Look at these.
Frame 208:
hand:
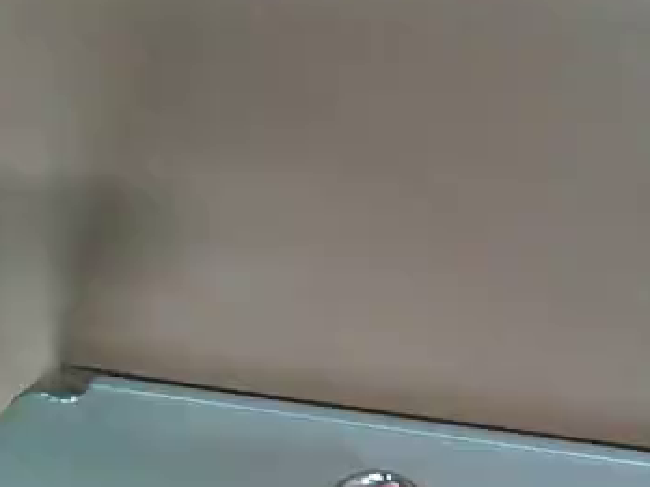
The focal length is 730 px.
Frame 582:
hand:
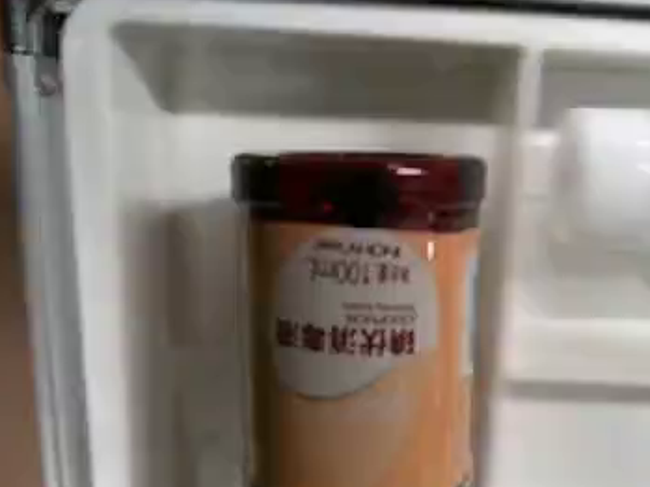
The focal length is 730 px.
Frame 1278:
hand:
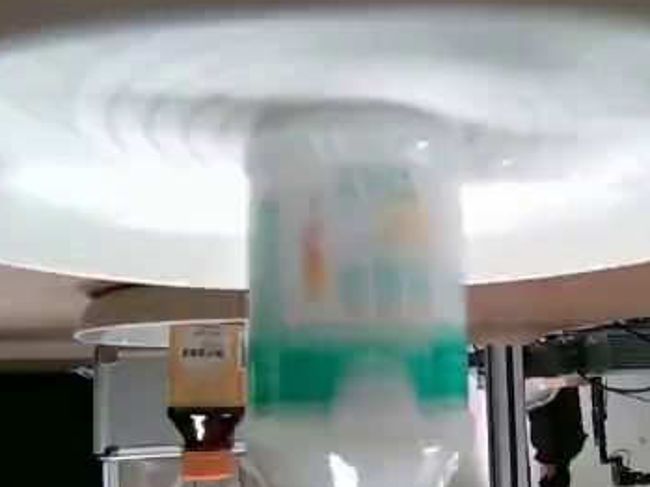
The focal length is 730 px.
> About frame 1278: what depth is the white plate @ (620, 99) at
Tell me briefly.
12.8 cm from the camera.
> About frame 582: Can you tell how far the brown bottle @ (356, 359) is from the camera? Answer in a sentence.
The depth is 11.3 cm.
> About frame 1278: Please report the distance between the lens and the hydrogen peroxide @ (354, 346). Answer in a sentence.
The hydrogen peroxide @ (354, 346) sits about 12.7 cm away.
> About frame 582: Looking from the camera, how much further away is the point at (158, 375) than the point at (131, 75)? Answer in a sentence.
The gap is 2.4 cm.
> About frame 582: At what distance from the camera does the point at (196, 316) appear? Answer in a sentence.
I'd say 18.3 cm.
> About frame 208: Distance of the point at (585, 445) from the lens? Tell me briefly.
Close to 20.8 cm.
